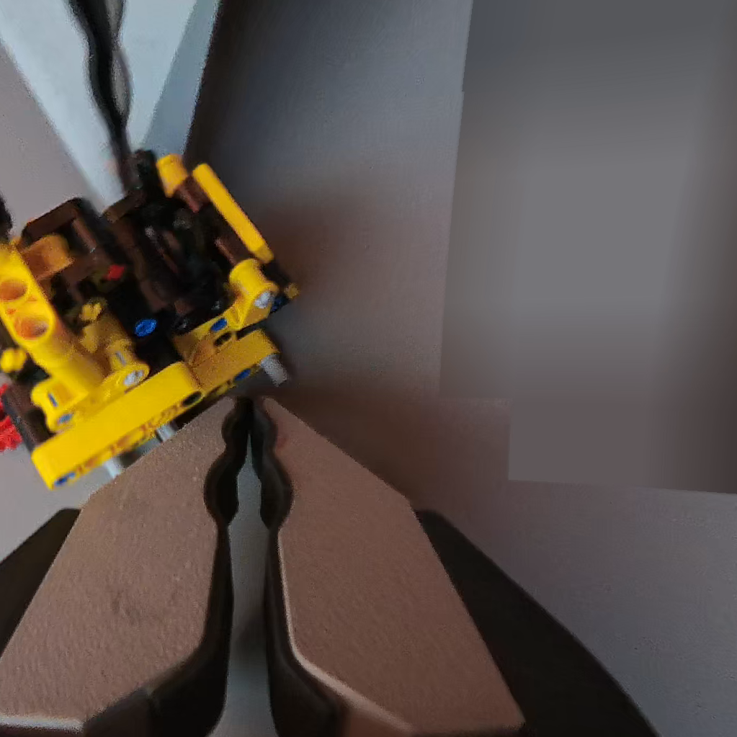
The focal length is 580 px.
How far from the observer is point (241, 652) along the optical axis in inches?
5.06

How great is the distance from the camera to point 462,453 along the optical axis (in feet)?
0.511

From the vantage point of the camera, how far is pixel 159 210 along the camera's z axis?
12.2 cm

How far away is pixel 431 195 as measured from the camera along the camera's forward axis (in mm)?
184

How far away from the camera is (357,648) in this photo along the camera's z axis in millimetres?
69

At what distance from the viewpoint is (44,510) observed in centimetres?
13.3

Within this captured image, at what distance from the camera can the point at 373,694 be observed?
64 mm

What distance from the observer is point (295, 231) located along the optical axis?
17.4cm
